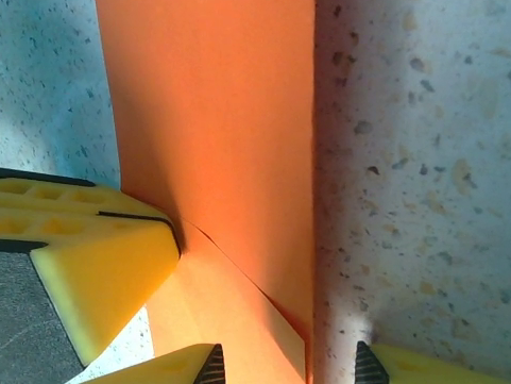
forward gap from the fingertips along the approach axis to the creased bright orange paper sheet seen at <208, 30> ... 3.3 cm
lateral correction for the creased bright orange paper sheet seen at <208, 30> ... Left: 1.9 cm
